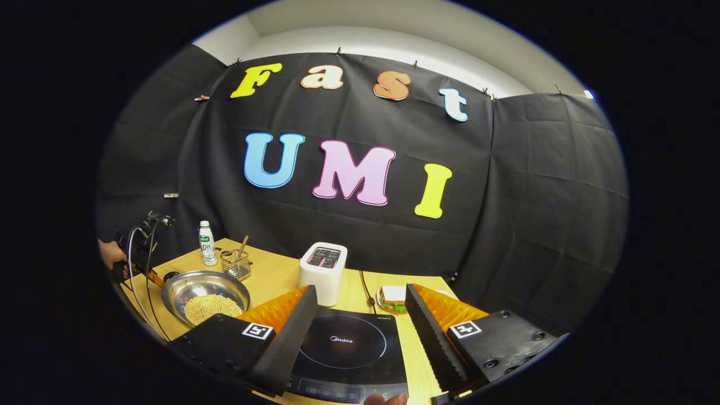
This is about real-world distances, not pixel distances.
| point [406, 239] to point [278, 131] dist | 36.3 inches |
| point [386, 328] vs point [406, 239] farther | Point [406, 239] |
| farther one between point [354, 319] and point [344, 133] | Point [344, 133] |
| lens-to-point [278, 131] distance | 31.5 inches |
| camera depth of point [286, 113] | 31.1 inches |
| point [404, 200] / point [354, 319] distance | 26.2 inches |
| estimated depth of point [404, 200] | 35.0 inches |
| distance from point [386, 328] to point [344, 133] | 35.8 inches |
